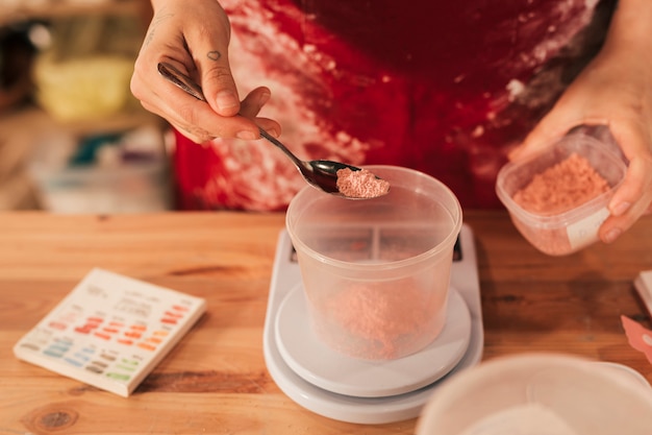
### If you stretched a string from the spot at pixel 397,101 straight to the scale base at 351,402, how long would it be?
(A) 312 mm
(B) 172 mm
A

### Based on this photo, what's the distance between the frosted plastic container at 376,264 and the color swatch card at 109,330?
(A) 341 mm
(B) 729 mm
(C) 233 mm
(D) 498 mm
C

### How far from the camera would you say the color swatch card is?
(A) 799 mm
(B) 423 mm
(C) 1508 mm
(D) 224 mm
A

